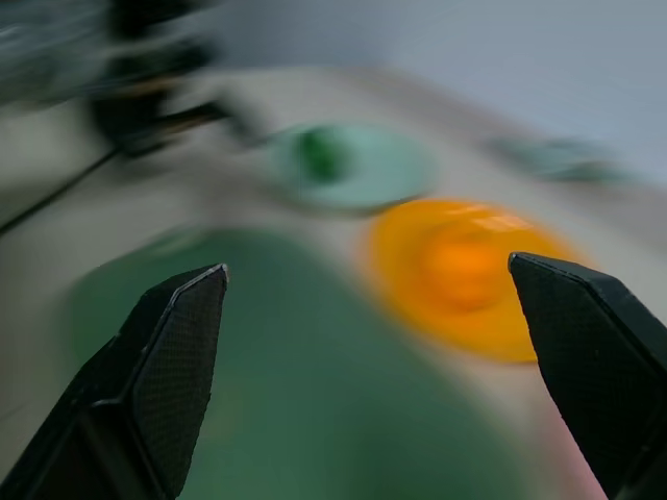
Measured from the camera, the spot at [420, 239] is 39 centimetres away.
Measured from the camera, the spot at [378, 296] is 33 centimetres away.
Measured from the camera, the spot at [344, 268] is 35 centimetres away.
